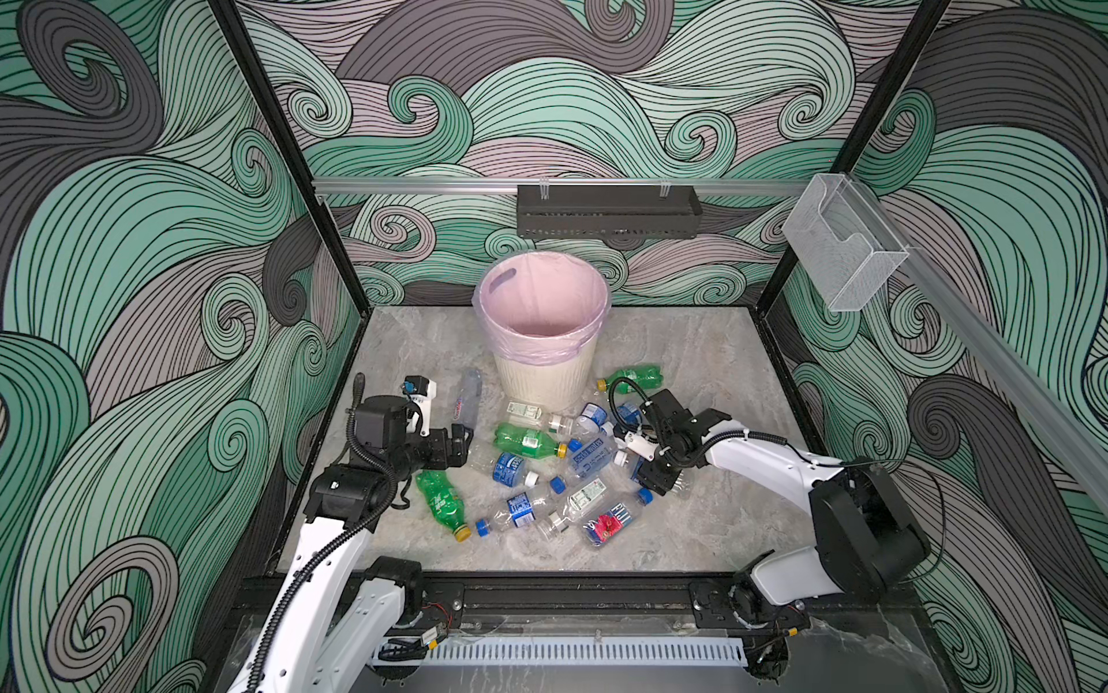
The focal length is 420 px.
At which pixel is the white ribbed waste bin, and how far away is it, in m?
(538, 388), 0.918 m
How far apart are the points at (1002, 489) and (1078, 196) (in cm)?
41.4
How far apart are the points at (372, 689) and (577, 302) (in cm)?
80.7
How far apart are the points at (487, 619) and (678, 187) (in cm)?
95.4
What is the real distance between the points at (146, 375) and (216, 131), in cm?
43.0
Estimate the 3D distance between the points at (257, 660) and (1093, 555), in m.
0.962
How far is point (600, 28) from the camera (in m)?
0.750
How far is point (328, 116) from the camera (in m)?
0.869
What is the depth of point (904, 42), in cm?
75.3
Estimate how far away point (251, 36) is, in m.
0.760
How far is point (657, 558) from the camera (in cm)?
80.7
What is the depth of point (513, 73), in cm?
81.1
